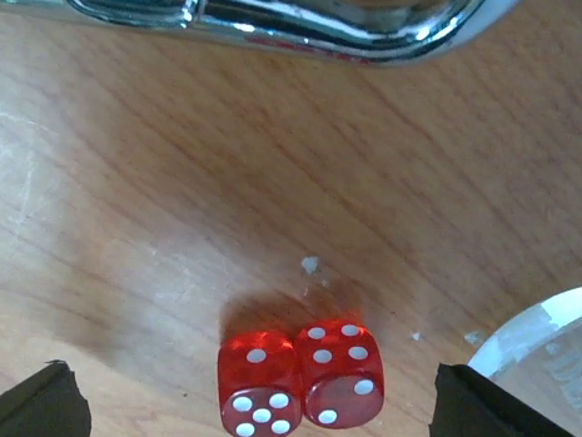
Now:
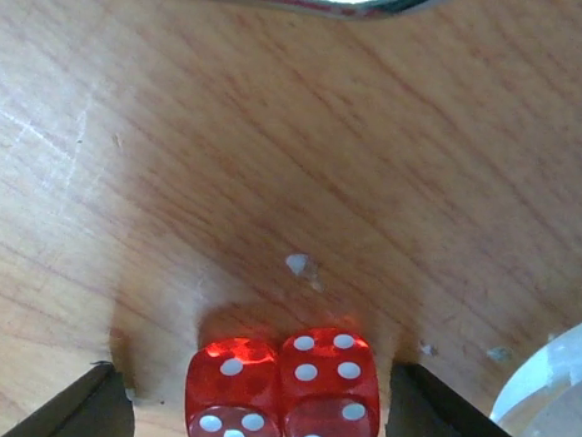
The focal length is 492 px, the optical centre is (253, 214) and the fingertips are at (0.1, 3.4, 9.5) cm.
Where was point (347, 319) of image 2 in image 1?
[350, 312]
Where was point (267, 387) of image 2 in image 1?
[289, 371]
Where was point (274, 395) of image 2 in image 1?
[296, 376]
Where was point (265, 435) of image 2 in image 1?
[289, 412]
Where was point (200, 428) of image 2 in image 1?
[233, 409]
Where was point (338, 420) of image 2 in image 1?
[351, 395]
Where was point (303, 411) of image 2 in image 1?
[321, 389]
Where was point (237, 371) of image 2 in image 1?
[261, 359]
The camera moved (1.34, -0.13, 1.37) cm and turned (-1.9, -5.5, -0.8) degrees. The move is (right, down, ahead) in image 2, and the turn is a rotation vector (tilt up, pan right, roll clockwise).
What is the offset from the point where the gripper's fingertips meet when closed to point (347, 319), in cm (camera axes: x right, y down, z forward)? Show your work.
In image 1: (350, 312)
Lens distortion: small
Without the rotation = (350, 312) rotated by (1.9, 5.5, 0.8) degrees = (398, 299)
Parallax in x = 398 - 347 = 51 px
Pixels from centre = 398 - 253 = 145 px
Depth = (focal length * move right - pixels from centre * move ahead) / parallax = (492 * 1.34 - 145 * 1.37) / 51 = (659.28 - 198.65) / 51 = 460.63 / 51 = 9.0 cm
Right of the camera = (x - centre x) * depth / focal length = (347 - 253) * 9.0 / 492 = 1.7 cm
Down from the camera = (y - centre y) * depth / focal length = (319 - 214) * 9.0 / 492 = 1.9 cm
Offset = (right, down, depth) - fingertips = (1.7, 1.9, 9.0) - (0.1, 3.4, 9.5) = (1.6, -1.5, -0.5) cm
Would closing now pinch that exact spot? maybe
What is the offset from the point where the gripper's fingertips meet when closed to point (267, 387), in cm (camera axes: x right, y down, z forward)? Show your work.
In image 1: (289, 371)
Lens distortion: small
Without the rotation = (289, 371) rotated by (1.9, 5.5, 0.8) degrees = (334, 356)
Parallax in x = 334 - 267 = 67 px
Pixels from centre = 334 - 253 = 81 px
Depth = (focal length * move right - pixels from centre * move ahead) / parallax = (492 * 1.34 - 81 * 1.37) / 67 = (659.28 - 110.97) / 67 = 548.31 / 67 = 8.2 cm
Right of the camera = (x - centre x) * depth / focal length = (267 - 253) * 8.2 / 492 = 0.2 cm
Down from the camera = (y - centre y) * depth / focal length = (387 - 214) * 8.2 / 492 = 2.9 cm
Offset = (right, down, depth) - fingertips = (0.2, 2.9, 8.2) - (0.1, 3.4, 9.5) = (0.1, -0.5, -1.3) cm
Would closing now pinch that exact spot? maybe
